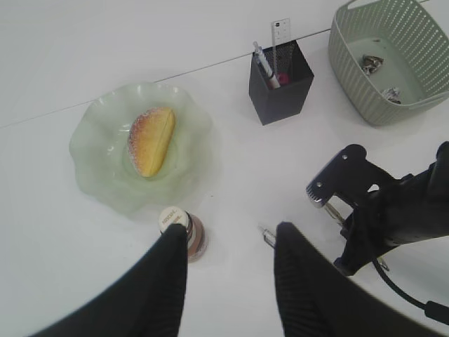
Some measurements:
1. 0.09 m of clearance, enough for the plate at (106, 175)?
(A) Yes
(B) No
(B) No
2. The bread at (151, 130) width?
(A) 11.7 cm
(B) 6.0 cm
(B) 6.0 cm
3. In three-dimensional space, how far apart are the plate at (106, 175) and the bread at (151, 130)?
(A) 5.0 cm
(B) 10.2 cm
(B) 10.2 cm
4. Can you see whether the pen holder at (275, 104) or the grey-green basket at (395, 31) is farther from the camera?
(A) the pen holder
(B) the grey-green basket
(B) the grey-green basket
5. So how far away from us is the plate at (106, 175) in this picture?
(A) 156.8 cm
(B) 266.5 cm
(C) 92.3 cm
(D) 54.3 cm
(D) 54.3 cm
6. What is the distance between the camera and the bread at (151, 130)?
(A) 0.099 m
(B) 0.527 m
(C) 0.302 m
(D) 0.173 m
(B) 0.527 m
